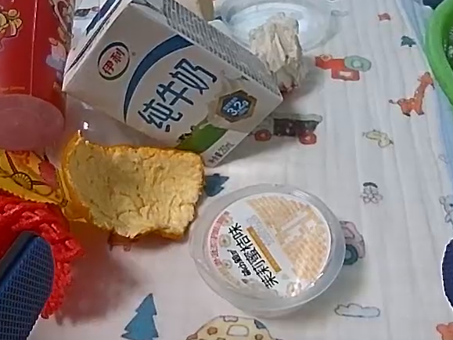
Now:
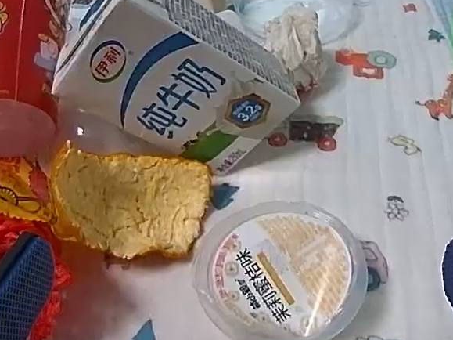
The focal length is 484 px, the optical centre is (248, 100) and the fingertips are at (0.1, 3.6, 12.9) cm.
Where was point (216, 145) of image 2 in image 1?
[208, 138]
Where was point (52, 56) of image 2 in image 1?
[61, 58]
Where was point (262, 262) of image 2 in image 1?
[251, 235]
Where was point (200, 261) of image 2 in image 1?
[196, 236]
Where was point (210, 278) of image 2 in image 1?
[206, 249]
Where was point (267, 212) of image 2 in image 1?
[255, 193]
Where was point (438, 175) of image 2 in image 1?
[410, 165]
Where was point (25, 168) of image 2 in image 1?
[34, 160]
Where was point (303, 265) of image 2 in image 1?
[288, 238]
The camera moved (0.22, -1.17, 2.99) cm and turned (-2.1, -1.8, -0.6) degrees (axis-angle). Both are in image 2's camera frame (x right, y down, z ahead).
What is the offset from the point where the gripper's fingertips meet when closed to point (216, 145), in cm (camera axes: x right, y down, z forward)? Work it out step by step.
Match in image 1: (208, 138)
Lens distortion: small
Without the rotation = (208, 138) rotated by (2.1, 1.8, 0.6) degrees = (223, 120)
Shift in y = 120 - 145 = -25 px
Pixels from centre = 120 - 100 = 20 px
Depth = (focal length * move down - pixels from centre * move ahead) / shift = (484 * (-1.17) - 20 * 2.99) / (-25) = (-566.28 - 59.8) / (-25) = -626.08 / (-25) = 25.0 cm
Right of the camera = (x - centre x) * depth / focal length = (216 - 248) * 25.0 / 484 = -1.7 cm
Down from the camera = (y - centre y) * depth / focal length = (145 - 100) * 25.0 / 484 = 2.3 cm
From the fingertips = (right, down, depth) - fingertips = (-1.7, 2.3, 25.0) - (0.1, 3.6, 12.9) = (-1.8, -1.3, 12.1) cm
Between the fingers? no
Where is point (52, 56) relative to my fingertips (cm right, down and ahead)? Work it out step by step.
Match in image 1: (61, 58)
Lens distortion: large, but it has little effect on this depth
Without the rotation = (61, 58) rotated by (2.1, 1.8, 0.6) degrees = (78, 39)
Shift in x = 78 - 52 = 26 px
Pixels from centre = 78 - 248 = -170 px
Depth = (focal length * move right - pixels from centre * move ahead) / shift = (484 * 0.22 - (-170) * 2.99) / 26 = (106.48 - (-508.3)) / 26 = 614.78 / 26 = 23.6 cm
Right of the camera: about -10.1 cm
Down from the camera: about -2.3 cm
From the fingertips = (right, down, depth) - fingertips = (-10.1, -2.3, 23.6) - (0.1, 3.6, 12.9) = (-10.2, -5.9, 10.7) cm
Between the fingers? no
